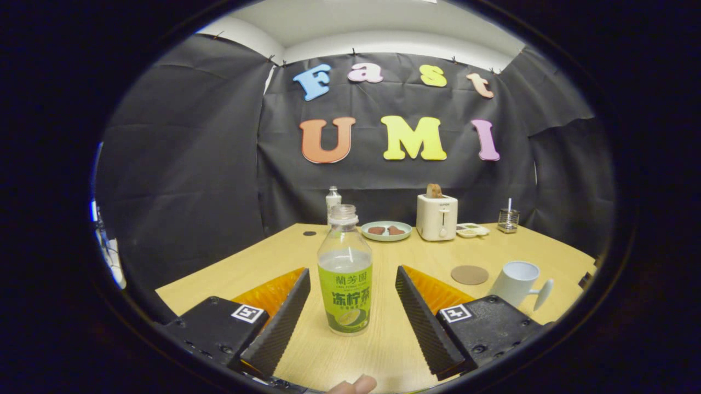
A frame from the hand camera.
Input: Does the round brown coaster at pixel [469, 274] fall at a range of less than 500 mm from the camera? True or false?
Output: True.
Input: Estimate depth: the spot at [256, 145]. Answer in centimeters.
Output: 83.4 cm.
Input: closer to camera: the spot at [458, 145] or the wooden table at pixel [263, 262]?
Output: The wooden table at pixel [263, 262].
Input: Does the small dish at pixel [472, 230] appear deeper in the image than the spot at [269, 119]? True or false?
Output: False.
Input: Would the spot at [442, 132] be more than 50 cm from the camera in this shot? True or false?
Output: True.
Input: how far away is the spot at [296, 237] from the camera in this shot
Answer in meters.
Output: 0.631 m.
